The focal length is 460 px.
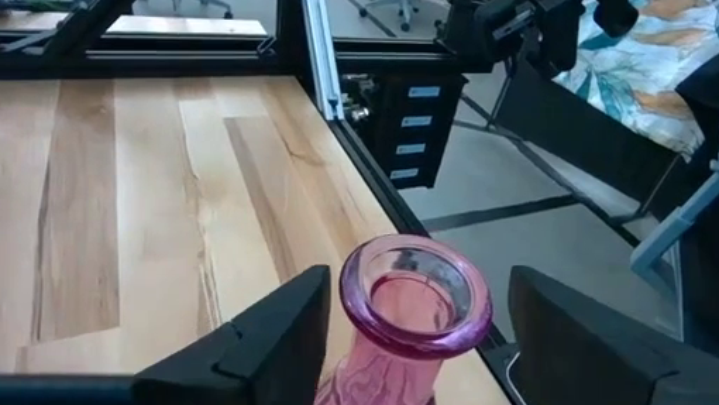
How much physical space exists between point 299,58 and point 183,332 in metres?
0.36

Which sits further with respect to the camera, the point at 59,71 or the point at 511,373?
the point at 59,71

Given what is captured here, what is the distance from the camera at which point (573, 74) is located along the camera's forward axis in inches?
84.57

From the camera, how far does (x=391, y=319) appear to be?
0.337ft

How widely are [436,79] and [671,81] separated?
168.8 centimetres

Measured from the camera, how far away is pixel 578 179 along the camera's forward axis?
219.3 centimetres

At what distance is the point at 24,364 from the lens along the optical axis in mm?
225

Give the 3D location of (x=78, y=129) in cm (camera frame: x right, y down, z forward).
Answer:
(-23.2, -6.1, 38.9)

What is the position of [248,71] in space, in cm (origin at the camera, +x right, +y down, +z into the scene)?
(-12.3, -14.6, 51.7)

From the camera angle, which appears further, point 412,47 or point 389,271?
point 412,47

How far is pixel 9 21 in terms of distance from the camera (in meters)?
0.52

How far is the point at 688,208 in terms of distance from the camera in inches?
31.36

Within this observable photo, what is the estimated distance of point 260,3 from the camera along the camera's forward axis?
143.41 inches

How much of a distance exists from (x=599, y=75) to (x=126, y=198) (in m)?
2.21

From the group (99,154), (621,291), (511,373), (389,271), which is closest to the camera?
(389,271)

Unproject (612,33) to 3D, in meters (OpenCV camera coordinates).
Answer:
(0.269, -0.180, 0.469)

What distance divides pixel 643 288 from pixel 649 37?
1.04 m

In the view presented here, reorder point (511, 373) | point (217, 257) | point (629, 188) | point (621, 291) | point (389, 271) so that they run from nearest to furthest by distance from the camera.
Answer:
1. point (389, 271)
2. point (511, 373)
3. point (217, 257)
4. point (621, 291)
5. point (629, 188)

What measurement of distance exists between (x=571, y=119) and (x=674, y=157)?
0.51 metres

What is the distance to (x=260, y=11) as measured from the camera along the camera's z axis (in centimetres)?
348.7

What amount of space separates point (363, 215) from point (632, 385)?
0.29 meters

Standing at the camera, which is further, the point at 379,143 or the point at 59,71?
the point at 379,143

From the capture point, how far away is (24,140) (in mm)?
367
